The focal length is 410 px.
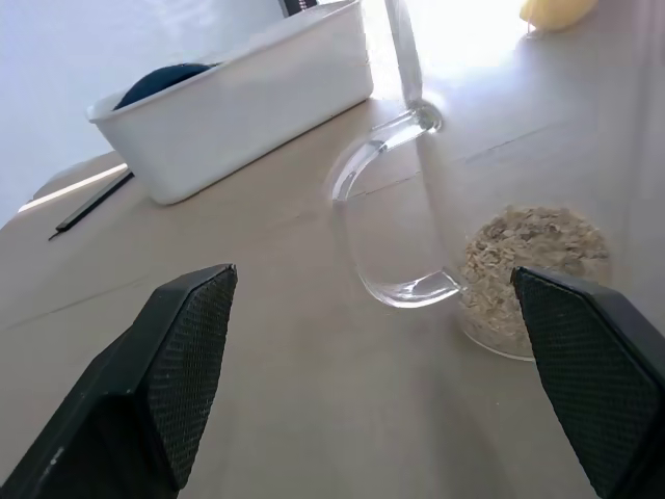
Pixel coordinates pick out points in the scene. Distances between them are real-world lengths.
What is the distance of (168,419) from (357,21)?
0.342 m

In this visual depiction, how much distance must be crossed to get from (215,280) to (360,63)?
313mm

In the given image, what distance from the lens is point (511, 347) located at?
0.130m

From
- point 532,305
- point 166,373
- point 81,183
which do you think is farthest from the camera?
point 81,183

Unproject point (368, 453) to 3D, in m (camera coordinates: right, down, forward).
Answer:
(0.010, 0.059, 0.121)

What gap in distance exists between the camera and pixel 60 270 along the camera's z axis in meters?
0.311

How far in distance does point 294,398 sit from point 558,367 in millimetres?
89

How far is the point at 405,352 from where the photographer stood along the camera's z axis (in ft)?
0.477

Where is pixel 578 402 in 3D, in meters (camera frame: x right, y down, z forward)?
(0.044, 0.027, 0.075)

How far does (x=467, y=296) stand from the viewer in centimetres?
14.7

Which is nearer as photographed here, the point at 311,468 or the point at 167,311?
the point at 167,311

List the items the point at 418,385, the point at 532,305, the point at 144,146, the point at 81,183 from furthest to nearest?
the point at 81,183 → the point at 144,146 → the point at 418,385 → the point at 532,305

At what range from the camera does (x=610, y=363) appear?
0.216 feet

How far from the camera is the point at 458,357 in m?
0.138

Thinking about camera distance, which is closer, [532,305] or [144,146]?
[532,305]

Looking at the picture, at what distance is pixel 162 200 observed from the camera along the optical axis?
0.334 m

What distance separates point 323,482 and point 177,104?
27.2 centimetres

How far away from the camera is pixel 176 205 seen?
0.343 meters

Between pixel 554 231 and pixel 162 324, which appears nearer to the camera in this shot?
pixel 162 324

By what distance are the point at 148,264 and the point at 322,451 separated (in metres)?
0.196

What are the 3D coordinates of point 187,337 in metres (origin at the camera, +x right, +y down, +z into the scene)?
(-0.025, 0.015, 0.071)

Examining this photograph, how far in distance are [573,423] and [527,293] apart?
0.097 ft

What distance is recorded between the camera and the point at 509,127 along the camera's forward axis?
239 millimetres
